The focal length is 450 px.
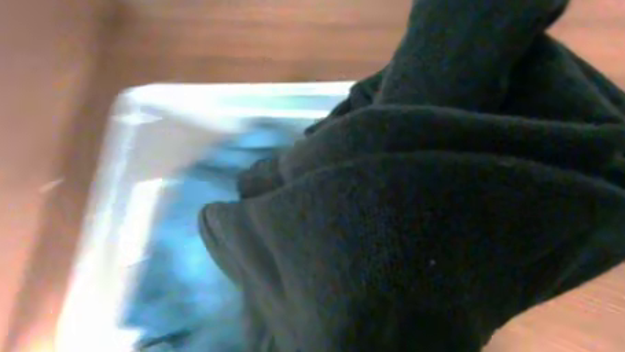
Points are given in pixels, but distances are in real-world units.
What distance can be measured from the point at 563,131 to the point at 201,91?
415 millimetres

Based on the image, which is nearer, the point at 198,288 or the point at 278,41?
the point at 198,288

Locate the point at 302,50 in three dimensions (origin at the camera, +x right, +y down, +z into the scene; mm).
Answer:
(-11, -156, 559)

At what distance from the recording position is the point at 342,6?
0.531 metres

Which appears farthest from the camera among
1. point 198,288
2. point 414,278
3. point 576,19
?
point 198,288

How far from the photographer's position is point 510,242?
0.084 metres

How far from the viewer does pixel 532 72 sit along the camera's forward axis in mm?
119

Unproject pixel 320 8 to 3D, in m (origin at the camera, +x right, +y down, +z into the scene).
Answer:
(0.011, -0.206, 0.556)

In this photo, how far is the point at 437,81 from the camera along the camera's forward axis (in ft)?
0.380

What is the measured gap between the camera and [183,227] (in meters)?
0.467

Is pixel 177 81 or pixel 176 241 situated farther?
pixel 177 81

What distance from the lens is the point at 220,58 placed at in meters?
0.677

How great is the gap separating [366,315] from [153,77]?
2.633 ft

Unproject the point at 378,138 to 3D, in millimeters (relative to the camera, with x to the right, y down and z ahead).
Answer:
(14, -8, 95)

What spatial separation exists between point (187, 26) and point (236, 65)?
0.598ft

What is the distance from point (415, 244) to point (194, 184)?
41.8 centimetres

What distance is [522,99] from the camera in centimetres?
11.7

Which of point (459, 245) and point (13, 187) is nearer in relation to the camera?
point (459, 245)

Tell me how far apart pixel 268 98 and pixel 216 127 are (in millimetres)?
104

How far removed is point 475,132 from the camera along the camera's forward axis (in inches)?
3.67

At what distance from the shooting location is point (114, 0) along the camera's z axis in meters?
0.978

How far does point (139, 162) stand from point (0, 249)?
24.49 inches

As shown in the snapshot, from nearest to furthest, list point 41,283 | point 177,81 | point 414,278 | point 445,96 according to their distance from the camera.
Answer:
point 414,278 < point 445,96 < point 177,81 < point 41,283
